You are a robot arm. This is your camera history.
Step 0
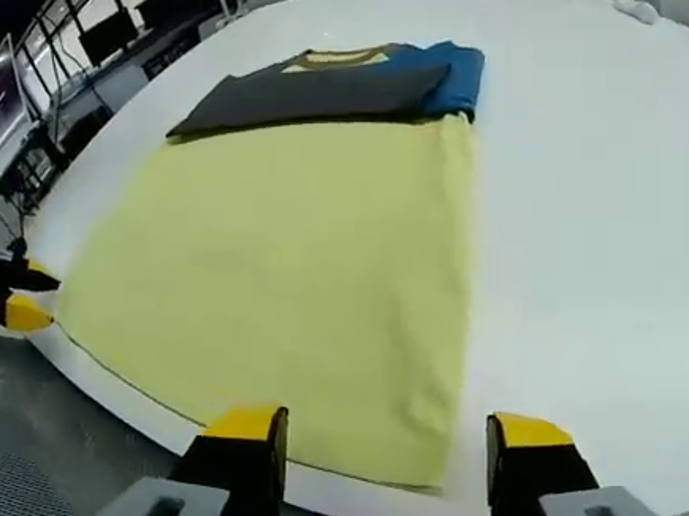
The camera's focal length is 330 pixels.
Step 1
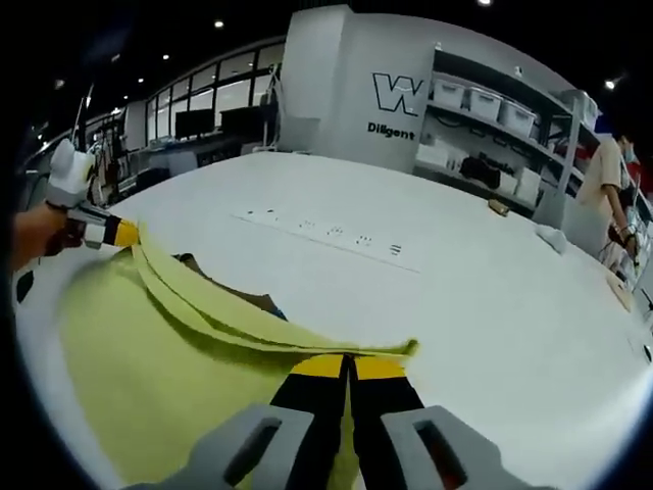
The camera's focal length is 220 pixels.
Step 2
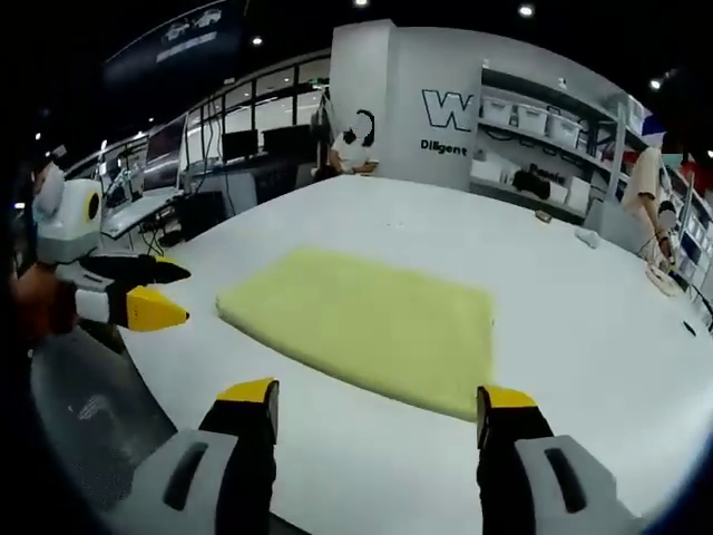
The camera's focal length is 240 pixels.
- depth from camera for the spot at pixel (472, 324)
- Approximately 0.284 m.
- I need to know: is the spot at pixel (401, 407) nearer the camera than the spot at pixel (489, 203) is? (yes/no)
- Yes.
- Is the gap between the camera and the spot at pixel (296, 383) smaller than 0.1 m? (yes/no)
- No.
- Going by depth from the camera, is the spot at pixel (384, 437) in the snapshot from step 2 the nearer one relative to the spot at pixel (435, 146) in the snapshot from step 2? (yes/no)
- Yes.
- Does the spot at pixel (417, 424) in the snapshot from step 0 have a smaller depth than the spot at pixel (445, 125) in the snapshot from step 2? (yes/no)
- Yes.
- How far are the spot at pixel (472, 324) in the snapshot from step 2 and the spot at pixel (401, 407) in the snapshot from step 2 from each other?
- Approximately 0.148 m.
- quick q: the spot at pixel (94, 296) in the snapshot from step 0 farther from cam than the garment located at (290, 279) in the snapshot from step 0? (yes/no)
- Yes.
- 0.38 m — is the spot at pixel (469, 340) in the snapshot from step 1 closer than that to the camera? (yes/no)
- Yes.
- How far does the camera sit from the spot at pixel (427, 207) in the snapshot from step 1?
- Approximately 0.437 m.
